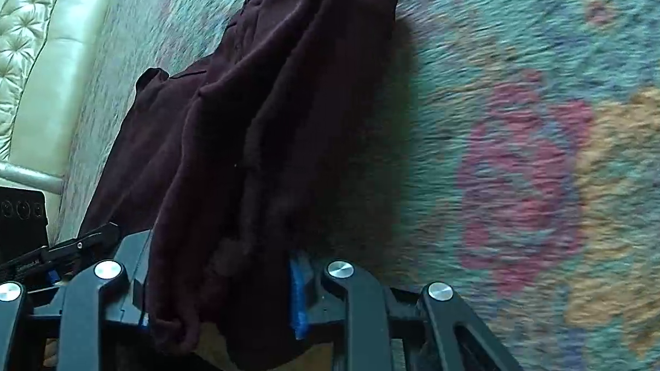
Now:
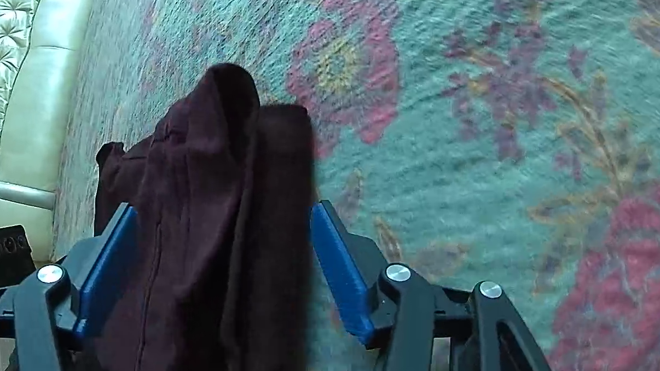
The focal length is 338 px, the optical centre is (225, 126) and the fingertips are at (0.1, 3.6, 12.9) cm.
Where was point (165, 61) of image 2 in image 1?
[178, 41]
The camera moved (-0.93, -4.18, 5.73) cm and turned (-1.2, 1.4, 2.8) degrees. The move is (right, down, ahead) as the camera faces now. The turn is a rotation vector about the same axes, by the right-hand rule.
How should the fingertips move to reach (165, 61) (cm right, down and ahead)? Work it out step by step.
Match in image 1: (178, 41)
Lens distortion: small
Without the rotation = (178, 41) rotated by (1.2, -1.4, -2.8) degrees = (165, 36)
Disparity in y = 36 - 61 = -25 px
Pixels from centre = 36 - 126 = -90 px
Depth = (focal length · move down - pixels from centre · move ahead) / disparity = (338 · (-4.18) - (-90) · 5.73) / (-25) = (-1412.84 - (-515.7)) / (-25) = -897.14 / (-25) = 35.9 cm
Right of the camera ≈ -6.6 cm
Down from the camera ≈ -7.1 cm
Offset = (right, down, depth) - fingertips = (-6.6, -7.1, 35.9) - (0.1, 3.6, 12.9) = (-6.7, -10.7, 23.0) cm
Is that point where the fingertips would close? no
